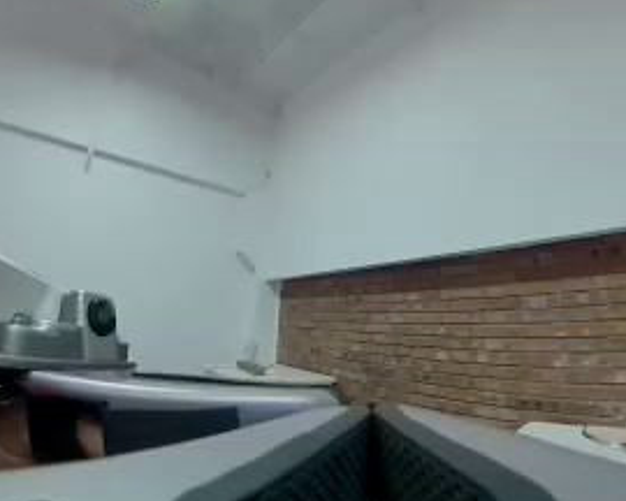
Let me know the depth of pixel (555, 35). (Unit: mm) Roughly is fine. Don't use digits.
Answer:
One thousand one hundred eighty millimetres.
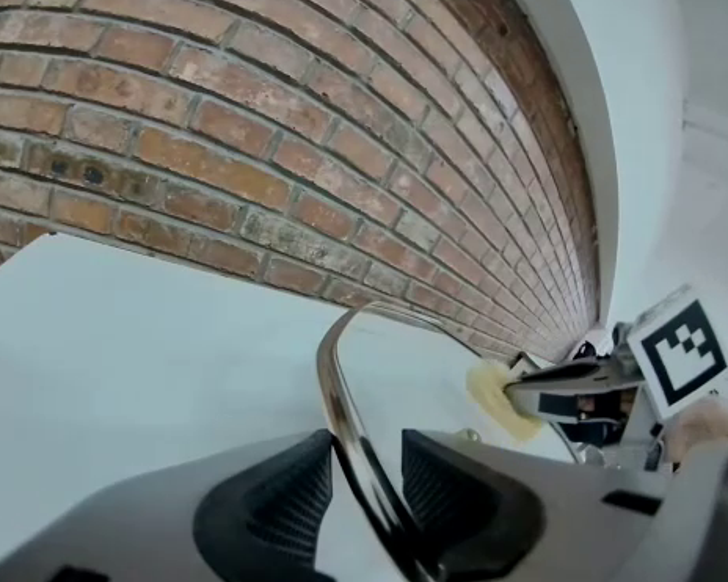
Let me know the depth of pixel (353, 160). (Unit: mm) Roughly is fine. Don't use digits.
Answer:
Three hundred sixty-three millimetres.
